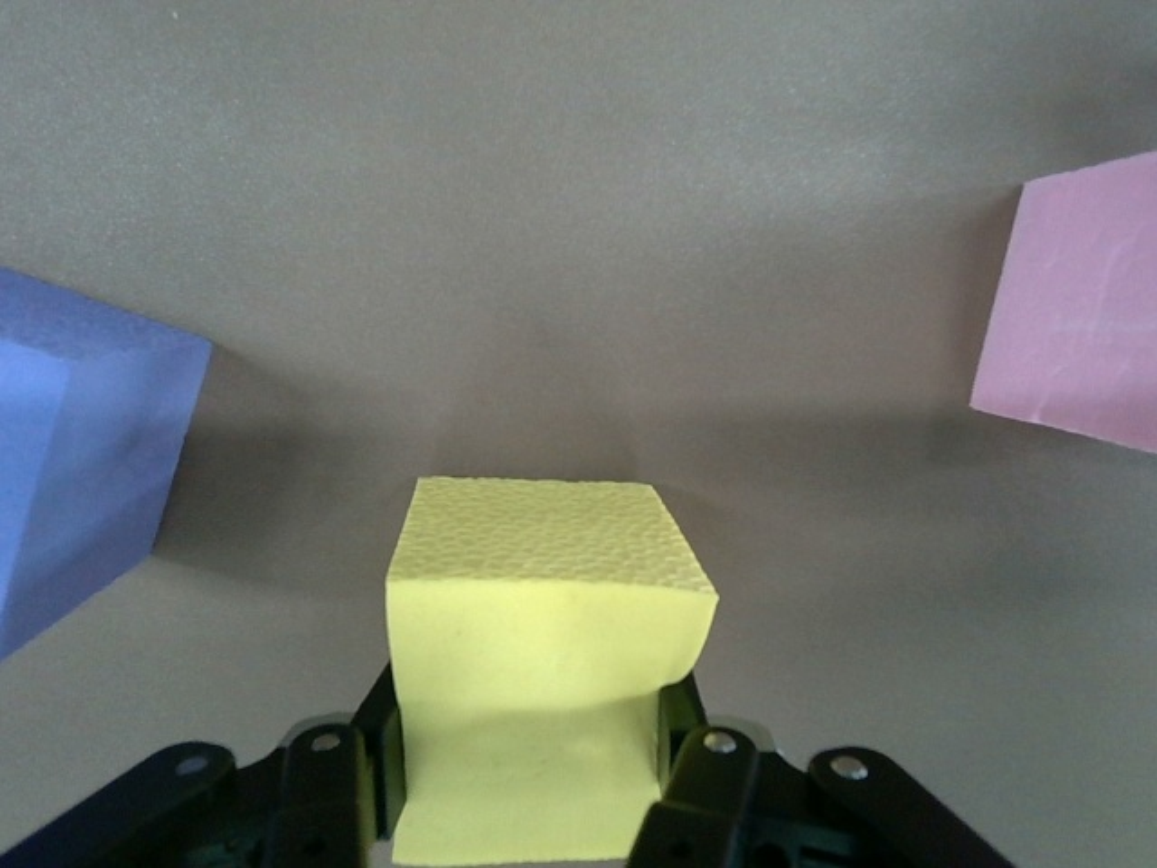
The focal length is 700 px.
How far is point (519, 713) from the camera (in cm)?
12.8
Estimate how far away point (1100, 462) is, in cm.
20.1
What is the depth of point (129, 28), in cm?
15.6
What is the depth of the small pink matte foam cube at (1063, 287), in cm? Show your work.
True size ≈ 6.4 cm
Edges: (1063, 174), (1063, 429)
Size in the image = 429 − 174 = 255 px
Depth = focal length × true size / size in the image = 700 × 6.4 / 255 = 17.6 cm
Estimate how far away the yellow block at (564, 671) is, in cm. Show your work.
True size ≈ 5.4 cm
Edges: (395, 671), (687, 671)
Size in the image = 687 − 395 = 292 px
Depth = focal length × true size / size in the image = 700 × 5.4 / 292 = 12.9 cm
